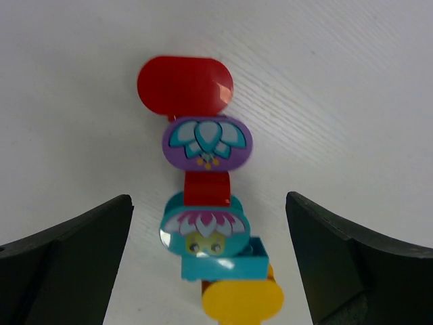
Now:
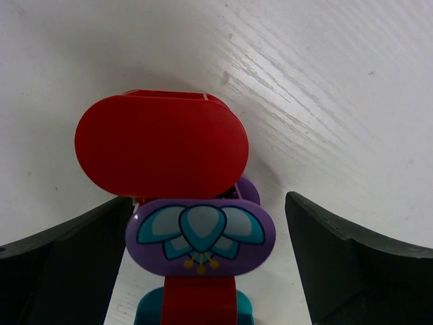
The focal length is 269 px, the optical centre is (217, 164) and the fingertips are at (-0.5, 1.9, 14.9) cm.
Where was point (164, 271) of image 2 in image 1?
[185, 167]
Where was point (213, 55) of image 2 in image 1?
[212, 43]
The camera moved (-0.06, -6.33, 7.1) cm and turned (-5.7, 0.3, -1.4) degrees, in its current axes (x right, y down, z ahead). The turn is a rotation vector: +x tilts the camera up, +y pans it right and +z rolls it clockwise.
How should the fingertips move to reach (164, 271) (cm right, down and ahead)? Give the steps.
Same point in image 1: (185, 167)
Lens distortion: small
With the camera's turn undone = (185, 167) rotated by (5.7, -0.3, 1.4) degrees = (184, 139)
Parallax in y = 139 - 271 = -132 px
Pixels from centre = 139 - 164 = -25 px
Depth = (focal length * move down - pixels from centre * move ahead) / parallax = (269 * (-6.33) - (-25) * 7.1) / (-132) = (-1702.77 - (-177.5)) / (-132) = -1525.27 / (-132) = 11.6 cm
Right of the camera = (x - centre x) * depth / focal length = (164 - 217) * 11.6 / 269 = -2.3 cm
Down from the camera = (y - centre y) * depth / focal length = (271 - 164) * 11.6 / 269 = 4.6 cm
From the fingertips = (right, down, depth) - fingertips = (-2.3, 4.6, 11.6) - (-0.5, 1.9, 14.9) = (-1.8, 2.7, -3.3) cm
Is that point where the fingertips would close? maybe
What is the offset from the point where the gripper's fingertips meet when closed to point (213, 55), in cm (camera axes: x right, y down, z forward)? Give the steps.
Same point in image 1: (212, 43)
Lens distortion: small
With the camera's turn undone = (212, 43) rotated by (5.7, -0.3, 1.4) degrees = (214, 9)
Parallax in y = 9 - 55 = -46 px
Pixels from centre = 9 - 164 = -155 px
Depth = (focal length * move down - pixels from centre * move ahead) / parallax = (269 * (-6.33) - (-155) * 7.1) / (-46) = (-1702.77 - (-1100.5)) / (-46) = -602.27 / (-46) = 13.1 cm
Right of the camera = (x - centre x) * depth / focal length = (213 - 217) * 13.1 / 269 = -0.2 cm
Down from the camera = (y - centre y) * depth / focal length = (55 - 164) * 13.1 / 269 = -5.3 cm
From the fingertips = (right, down, depth) - fingertips = (-0.2, -5.3, 13.1) - (-0.5, 1.9, 14.9) = (0.3, -7.2, -1.8) cm
Is that point where the fingertips would close? no
